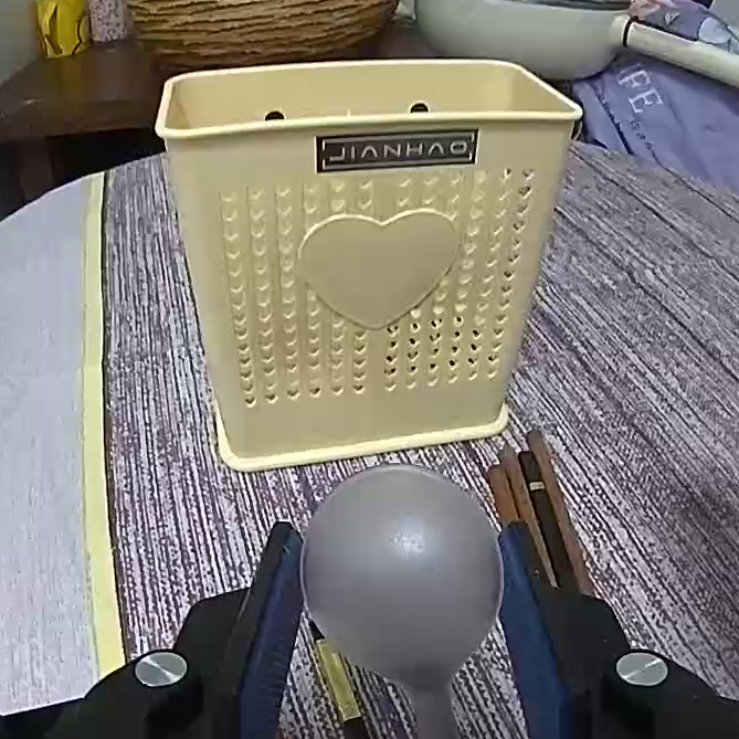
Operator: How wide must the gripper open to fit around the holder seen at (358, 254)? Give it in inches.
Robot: About 5.2 inches.
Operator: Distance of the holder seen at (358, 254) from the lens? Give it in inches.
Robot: About 9.2 inches from the camera.
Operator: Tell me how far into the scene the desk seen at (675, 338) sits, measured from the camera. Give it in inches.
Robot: 15.0 inches.
